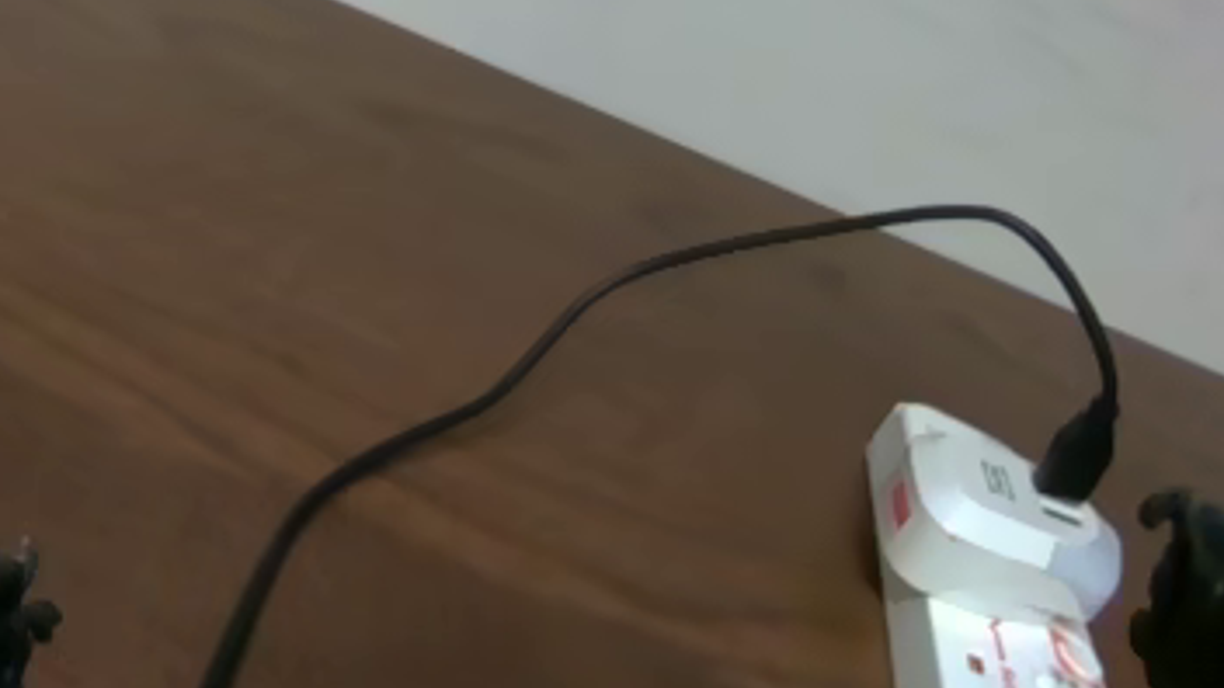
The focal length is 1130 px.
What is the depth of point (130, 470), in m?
0.304
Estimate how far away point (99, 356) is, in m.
0.337
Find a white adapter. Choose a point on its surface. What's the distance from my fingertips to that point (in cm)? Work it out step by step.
Where the fingertips would meet: at (554, 637), depth ~ 9.5 cm
White adapter: at (1003, 557), depth ~ 32.9 cm
Ahead = object depth - fingertip depth = 32.9 - 9.5 = 23.4 cm
Right of the fingertips ~ 13.1 cm
Down from the fingertips ~ 6.3 cm
Total distance = sqrt(ahead**2 + right**2 + down**2) = sqrt(23.4**2 + 13.1**2 + 6.3**2) = 27.5 cm
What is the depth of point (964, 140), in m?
0.597
